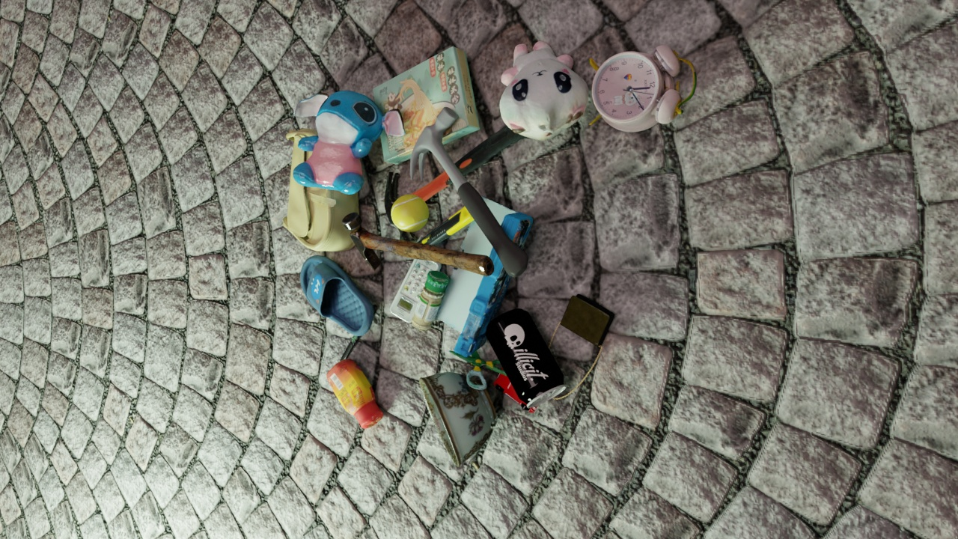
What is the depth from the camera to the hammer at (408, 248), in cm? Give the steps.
Edge pixels: (342, 221), (493, 270)
Physical span parallel to the image plane ≈ 27.0 cm
Span in the image = sqrt((493 - 342)^2 + (270 - 221)^2) = 159 px
Focal length ≈ 690 px
Depth = focal length * physical span / span in the image = 690 * 27.0 / 159 = 117.2 cm
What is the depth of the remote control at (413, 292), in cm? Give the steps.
Edge pixels: (428, 261), (398, 318)
Physical span parallel to the image plane ≈ 11.8 cm
Span in the image = sqrt((428 - 398)^2 + (318 - 261)^2) = 64 px
Depth = focal length * physical span / span in the image = 690 * 11.8 / 64 = 127.2 cm
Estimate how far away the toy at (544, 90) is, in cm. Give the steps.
Edge pixels: (541, 41), (541, 140)
Physical span parallel to the image plane ≈ 15.6 cm
Span in the image = 140 - 41 = 99 px
Depth = focal length * physical span / span in the image = 690 * 15.6 / 99 = 108.7 cm
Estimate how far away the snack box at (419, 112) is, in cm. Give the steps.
Edge pixels: (380, 136), (474, 98)
Physical span parallel to the image plane ≈ 17.7 cm
Span in the image = sqrt((474 - 380)^2 + (136 - 98)^2) = 101 px
Depth = focal length * physical span / span in the image = 690 * 17.7 / 101 = 120.9 cm
